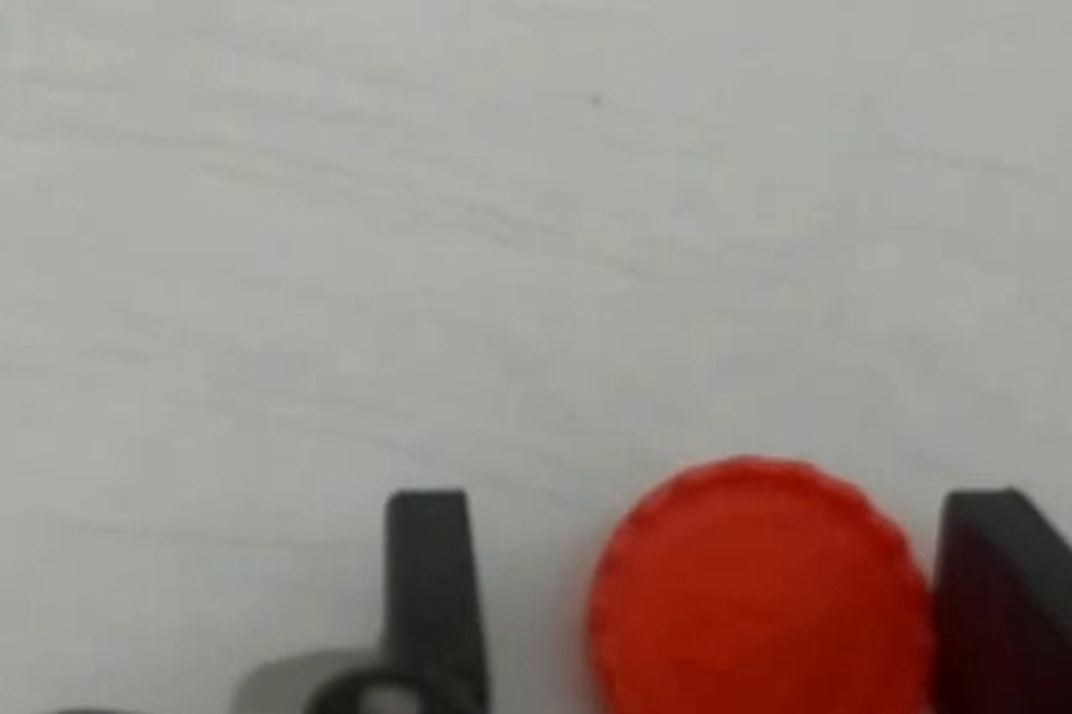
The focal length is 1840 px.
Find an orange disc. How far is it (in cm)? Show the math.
Position in the image: (760, 595)
Edges: (587, 631), (930, 631)
Span in pixels = 930 − 587 = 343 px
Actual span ≈ 3.1 cm
Depth = focal length × actual span / span in pixels = 1840 × 3.1 / 343 = 16.6 cm
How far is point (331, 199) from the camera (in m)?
0.184
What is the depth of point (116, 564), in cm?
17.5
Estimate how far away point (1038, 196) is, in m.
0.185
